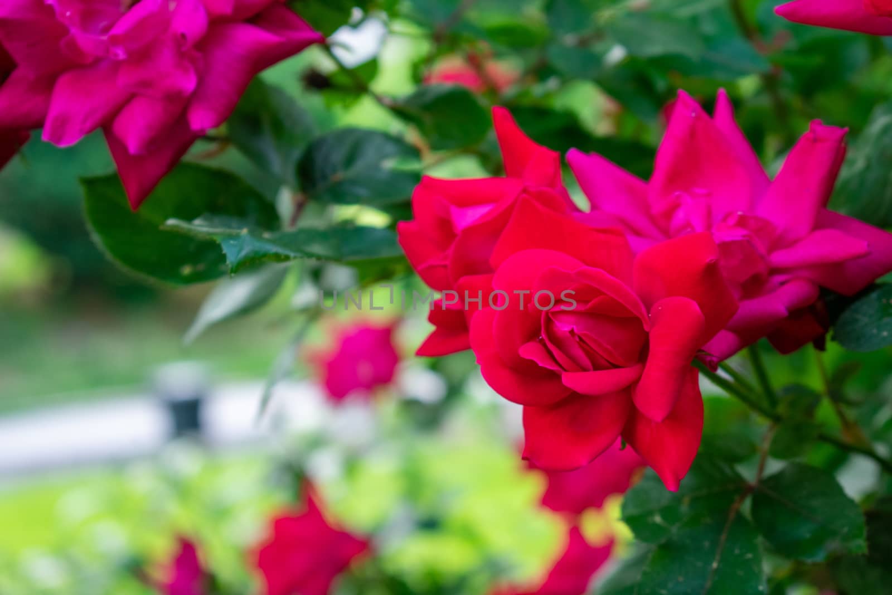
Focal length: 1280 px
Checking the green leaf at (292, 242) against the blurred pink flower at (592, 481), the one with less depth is the green leaf.
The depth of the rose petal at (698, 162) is 0.398 m.
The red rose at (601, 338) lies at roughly 0.355 m from the camera.
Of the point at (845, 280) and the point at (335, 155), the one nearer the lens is the point at (845, 280).
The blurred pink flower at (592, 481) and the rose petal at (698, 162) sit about 0.340 m from each other.
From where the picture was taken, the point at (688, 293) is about 0.350 m away.
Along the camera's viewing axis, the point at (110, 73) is 0.405 m out.
